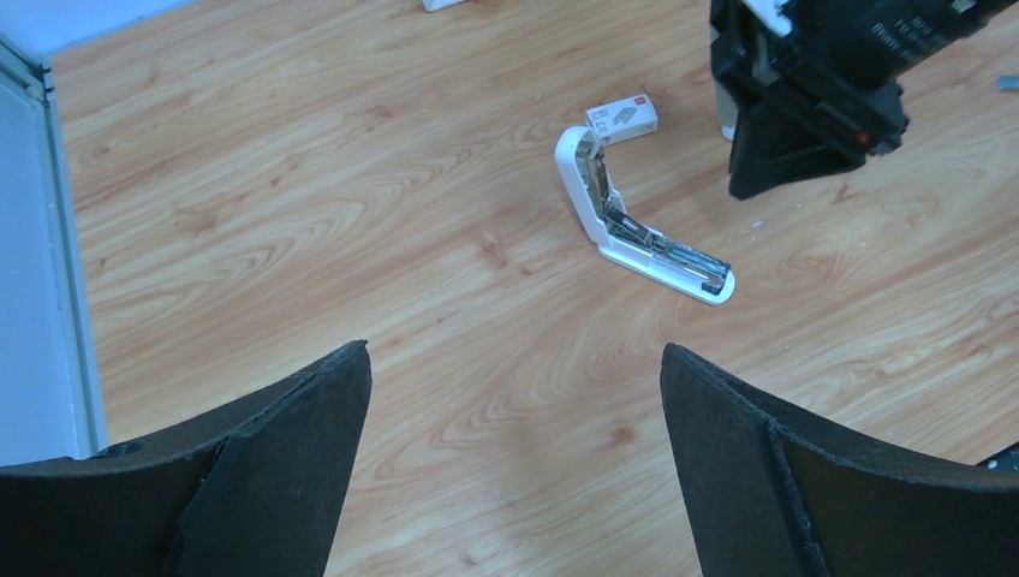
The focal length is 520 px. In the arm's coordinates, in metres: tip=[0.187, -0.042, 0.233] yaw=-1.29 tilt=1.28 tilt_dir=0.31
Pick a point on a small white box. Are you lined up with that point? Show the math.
Small white box: pixel (624, 119)
Spot straight below the gripper: (547, 444)
Error right in the image ~ 0.069 m
Error up in the image ~ 0.259 m
Image right, in the arm's axes = (cos(yaw), sin(yaw)) = (cos(-1.29), sin(-1.29)) = (0.277, -0.961)
Image up, in the arm's axes = (-sin(yaw), cos(yaw)) = (0.961, 0.277)
Move = error right * image right + error up * image up = 0.069 * (0.277, -0.961) + 0.259 * (0.961, 0.277) = (0.268, 0.005) m
Goal = tip + move = (0.187, -0.042) + (0.268, 0.005) = (0.455, -0.037) m
Distance to move = sqrt(0.268**2 + 0.005**2) = 0.268 m
Lined up (within 0.02 m)? 0.268 >= 0.02, so no
